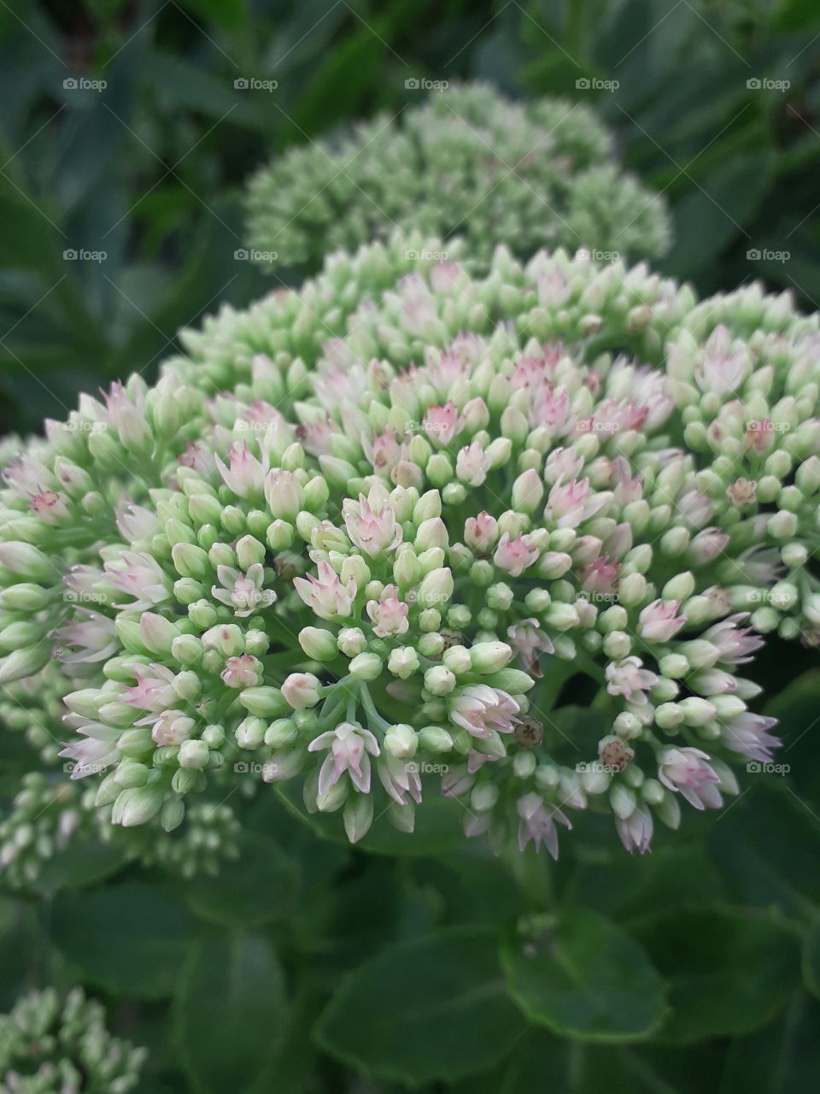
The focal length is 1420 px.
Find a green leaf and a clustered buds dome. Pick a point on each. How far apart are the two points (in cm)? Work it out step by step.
Green leaf: at (424, 1010), depth ≈ 25.3 cm
Clustered buds dome: at (457, 185), depth ≈ 30.9 cm
Difference in the image plane ≈ 16.2 cm
Depth difference = 30.9 - 25.3 = 5.6 cm
Distance = sqrt(difference in the image plane^2 + depth difference^2) = sqrt(16.2^2 + 5.6^2) = 17.1 cm
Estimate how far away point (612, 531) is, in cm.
21.8
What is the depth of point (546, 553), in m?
0.22
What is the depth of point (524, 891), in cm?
25.3
